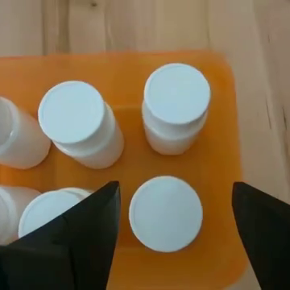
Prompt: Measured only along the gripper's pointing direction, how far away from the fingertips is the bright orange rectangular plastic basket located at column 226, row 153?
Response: ~9.8 centimetres.

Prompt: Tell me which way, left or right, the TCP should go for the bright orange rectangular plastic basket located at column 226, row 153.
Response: Right.

